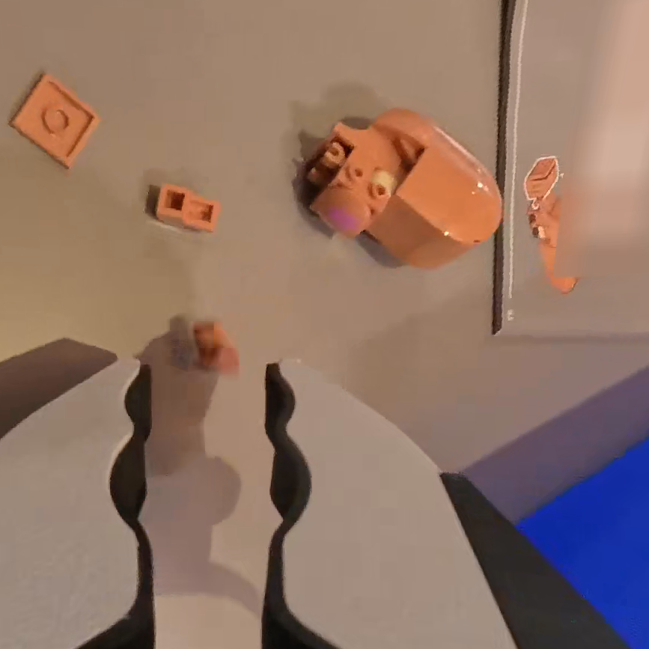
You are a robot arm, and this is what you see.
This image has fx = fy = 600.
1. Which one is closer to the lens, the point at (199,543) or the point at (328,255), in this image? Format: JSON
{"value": "point at (199,543)"}
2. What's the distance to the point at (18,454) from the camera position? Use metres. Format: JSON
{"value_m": 0.087}
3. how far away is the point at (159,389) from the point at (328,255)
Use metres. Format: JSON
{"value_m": 0.070}
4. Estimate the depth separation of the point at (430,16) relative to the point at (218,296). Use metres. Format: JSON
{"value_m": 0.055}
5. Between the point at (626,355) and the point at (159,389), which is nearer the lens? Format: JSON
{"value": "point at (159,389)"}
